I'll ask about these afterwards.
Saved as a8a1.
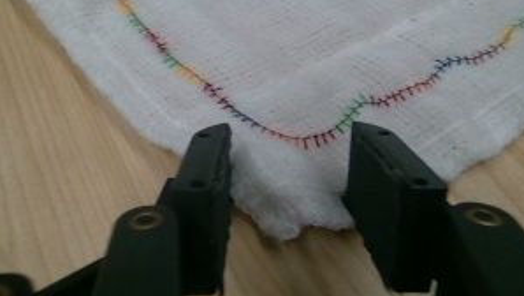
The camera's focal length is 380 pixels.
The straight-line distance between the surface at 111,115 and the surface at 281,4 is 0.07 m.
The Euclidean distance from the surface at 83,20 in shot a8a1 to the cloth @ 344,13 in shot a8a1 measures 0.09 m.
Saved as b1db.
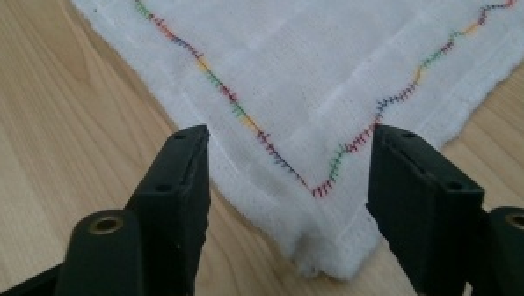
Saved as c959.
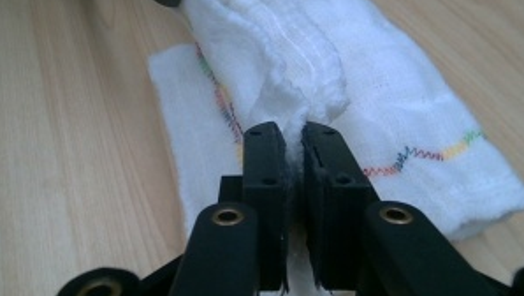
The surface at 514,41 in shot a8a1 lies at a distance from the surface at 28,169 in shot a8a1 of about 0.16 m.
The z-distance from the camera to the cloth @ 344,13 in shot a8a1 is 0.13 m.
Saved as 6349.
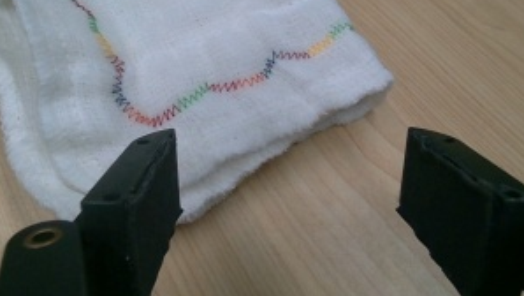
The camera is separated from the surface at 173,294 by 0.13 m.
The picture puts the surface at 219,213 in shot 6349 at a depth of 0.15 m.
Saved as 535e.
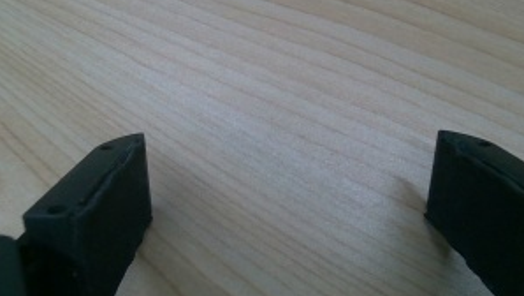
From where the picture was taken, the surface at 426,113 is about 0.12 m away.
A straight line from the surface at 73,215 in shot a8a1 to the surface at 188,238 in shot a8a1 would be 0.06 m long.
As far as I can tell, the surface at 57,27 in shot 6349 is 0.14 m from the camera.
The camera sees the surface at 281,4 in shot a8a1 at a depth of 0.13 m.
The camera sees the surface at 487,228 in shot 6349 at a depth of 0.07 m.
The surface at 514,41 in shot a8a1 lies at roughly 0.13 m from the camera.
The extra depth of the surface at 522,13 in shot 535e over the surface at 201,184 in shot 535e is 0.03 m.
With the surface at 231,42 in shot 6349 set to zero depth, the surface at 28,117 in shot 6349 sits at -0.02 m.
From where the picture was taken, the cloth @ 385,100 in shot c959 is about 0.16 m away.
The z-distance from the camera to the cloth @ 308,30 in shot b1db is 0.19 m.
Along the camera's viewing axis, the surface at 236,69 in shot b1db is 0.18 m out.
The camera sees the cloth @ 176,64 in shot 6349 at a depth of 0.15 m.
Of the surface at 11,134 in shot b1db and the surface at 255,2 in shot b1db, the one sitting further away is the surface at 255,2 in shot b1db.
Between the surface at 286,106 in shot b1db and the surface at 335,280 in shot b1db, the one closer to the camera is the surface at 335,280 in shot b1db.
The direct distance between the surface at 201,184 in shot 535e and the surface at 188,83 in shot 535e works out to 0.04 m.
